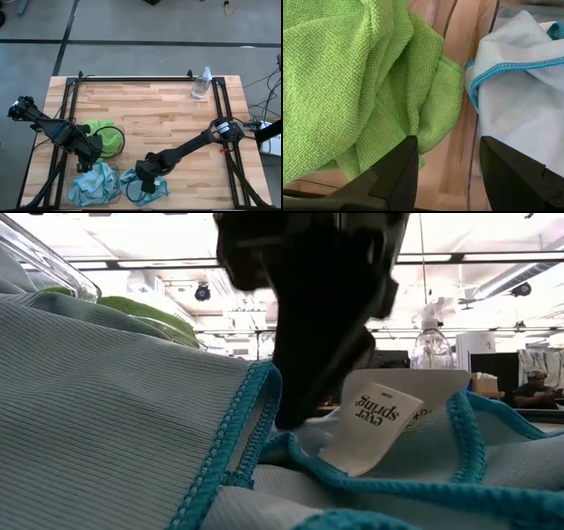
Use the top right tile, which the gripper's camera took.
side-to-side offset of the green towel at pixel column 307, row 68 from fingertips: left by 84 millimetres
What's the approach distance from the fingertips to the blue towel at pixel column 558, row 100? 95 millimetres
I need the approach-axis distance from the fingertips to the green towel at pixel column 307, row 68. 57 millimetres
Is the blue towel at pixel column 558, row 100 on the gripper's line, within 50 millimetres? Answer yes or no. no
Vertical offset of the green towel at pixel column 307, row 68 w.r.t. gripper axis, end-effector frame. up by 22 millimetres
